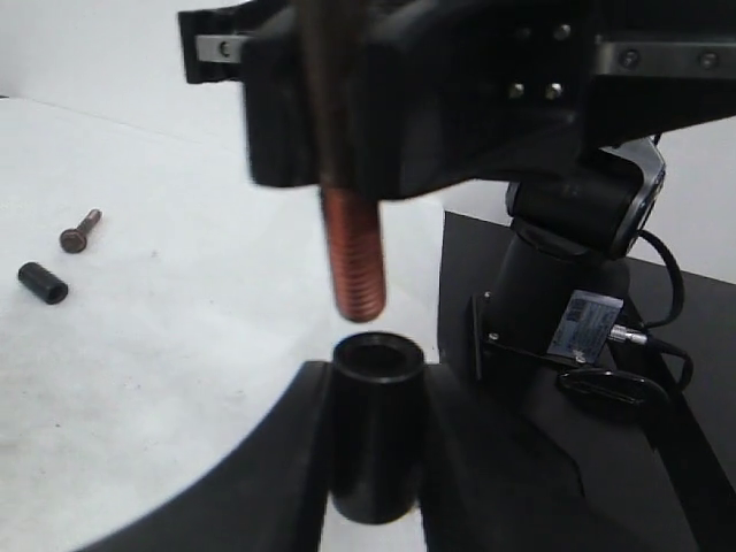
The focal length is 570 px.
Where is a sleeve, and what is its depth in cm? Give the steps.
Location: (376, 415)
Opposite edges: (377, 331), (377, 523)
Apparent span = 523 - 331 = 192 px
Real span: about 3.6 cm
Distance = focal length * real span / apparent span = 570 * 3.6 / 192 = 10.7 cm
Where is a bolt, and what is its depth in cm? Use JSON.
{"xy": [352, 254], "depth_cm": 8.7}
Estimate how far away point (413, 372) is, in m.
0.10
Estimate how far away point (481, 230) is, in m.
0.69
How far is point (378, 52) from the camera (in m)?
0.07
